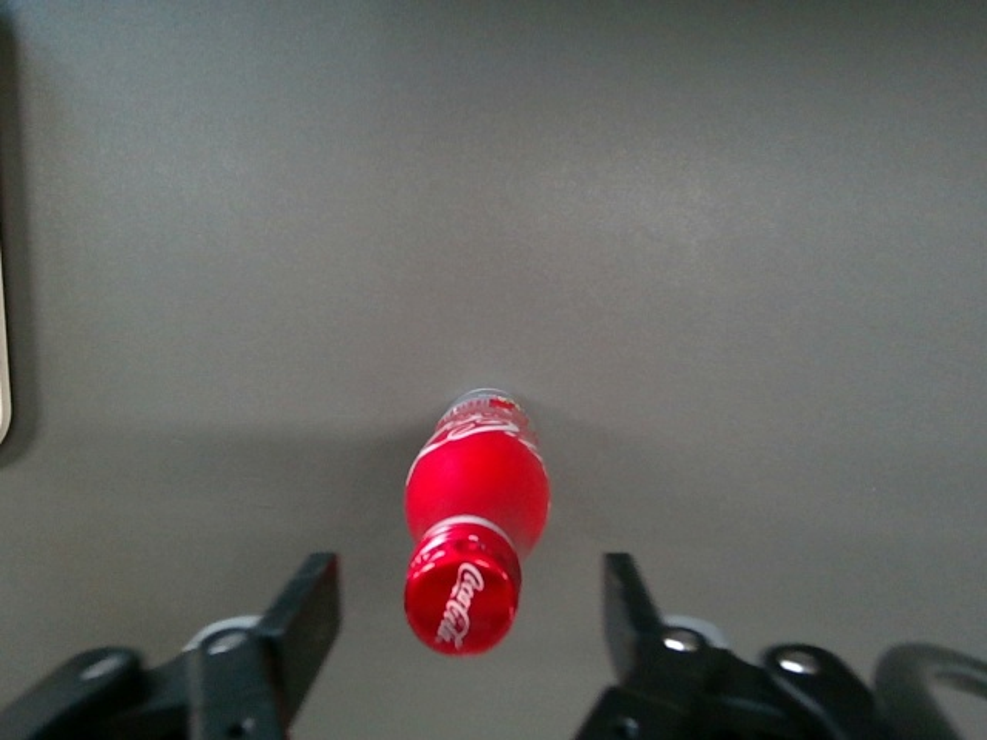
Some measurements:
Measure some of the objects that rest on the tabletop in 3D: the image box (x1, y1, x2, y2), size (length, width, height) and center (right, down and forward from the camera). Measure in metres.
red coca-cola bottle: [404, 390, 549, 655]; [0.045, 0.043, 0.179]; [-0.005, 0.037, 0.231] m

